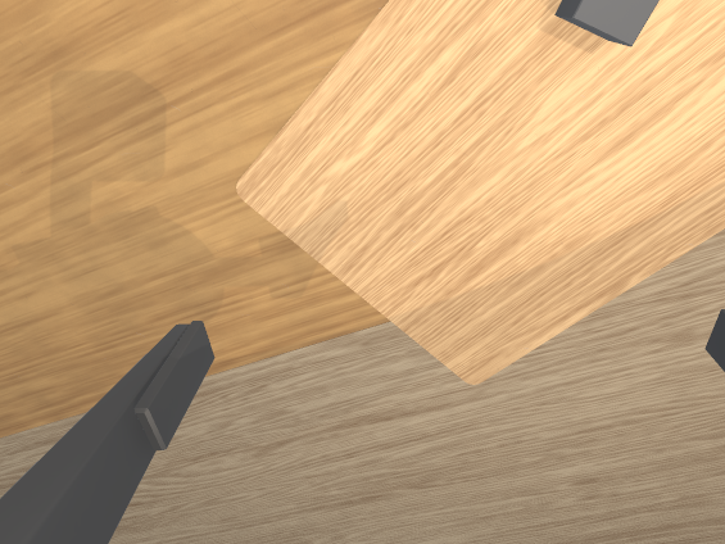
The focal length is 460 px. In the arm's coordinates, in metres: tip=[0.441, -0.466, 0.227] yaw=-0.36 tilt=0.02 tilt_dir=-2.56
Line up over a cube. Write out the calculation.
Cube: at (611, 9)
Going straight down, the gripper lands at: (424, 86)
Offset right in the picture ≈ 0.101 m
Offset up in the picture ≈ 0.041 m
Picture right, in the arm's axes = (cos(yaw), sin(yaw)) = (cos(-0.36), sin(-0.36)) = (0.936, -0.352)
Picture up, in the arm's axes = (-sin(yaw), cos(yaw)) = (0.352, 0.936)
Move = offset right × picture right + offset up × picture up = 0.101 × (0.936, -0.352) + 0.041 × (0.352, 0.936) = (0.109, 0.003) m
Target = tip + move = (0.441, -0.466) + (0.109, 0.003) = (0.550, -0.463) m
Distance to move = √(0.109² + 0.003²) = 0.109 m
Lined up before moving (within 0.02 m)? 0.109 ≥ 0.02, so no
